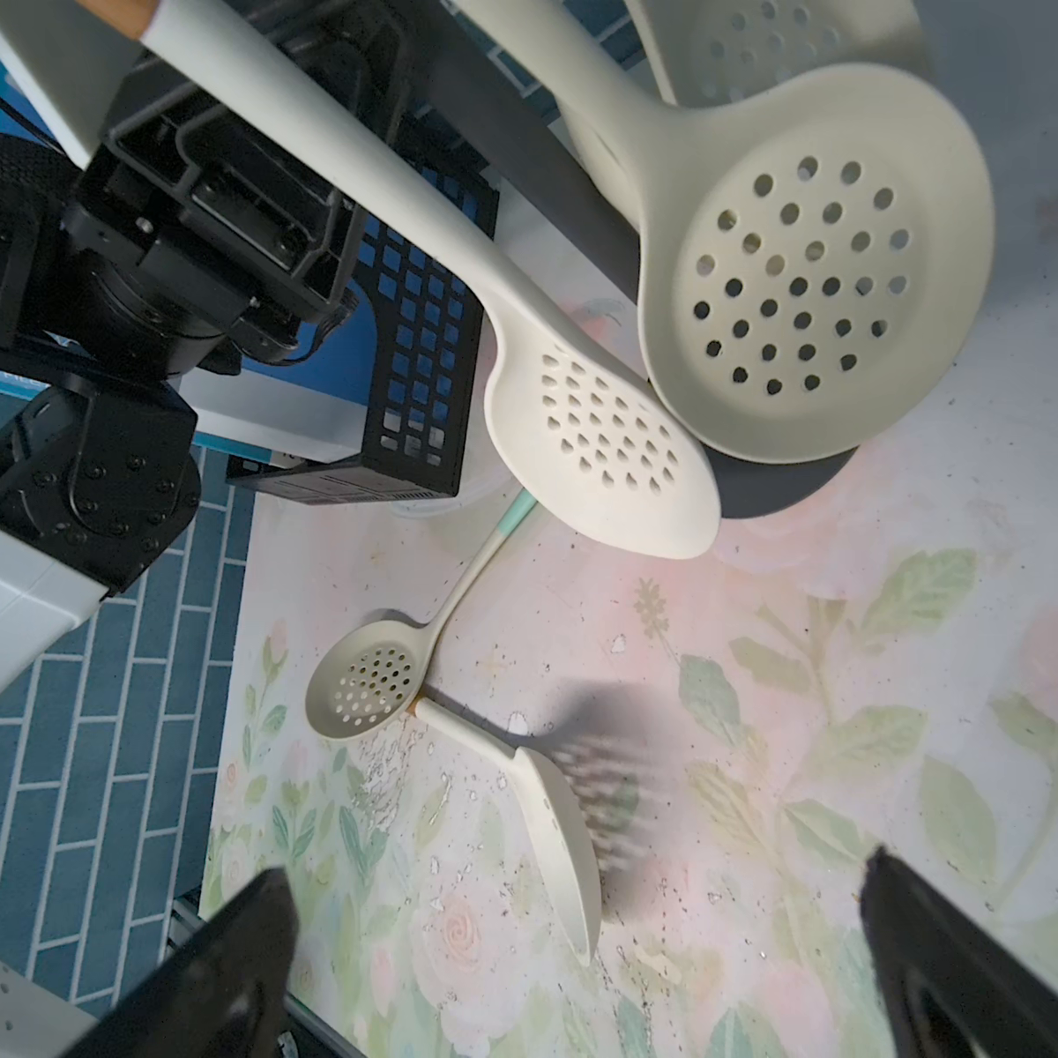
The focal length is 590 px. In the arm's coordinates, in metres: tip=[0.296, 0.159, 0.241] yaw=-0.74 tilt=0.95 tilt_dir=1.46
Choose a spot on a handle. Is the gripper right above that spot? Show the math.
Handle: at (428, 711)
Where the gripper would land: (893, 780)
Error right in the picture: about -0.312 m
Error up in the picture: about 0.027 m
Picture right, in the arm's axes = (cos(yaw), sin(yaw)) = (cos(-0.74), sin(-0.74)) = (0.738, -0.674)
Picture up, in the arm's axes = (-sin(yaw), cos(yaw)) = (0.674, 0.738)
Move = error right * picture right + error up * picture up = -0.312 * (0.738, -0.674) + 0.027 * (0.674, 0.738) = (-0.212, 0.230) m
Goal = tip + move = (0.296, 0.159) + (-0.212, 0.230) = (0.084, 0.389) m
Distance to move = sqrt((-0.212)^2 + 0.230^2) = 0.313 m
Lined up (within 0.02 m)? 0.313 >= 0.02, so no
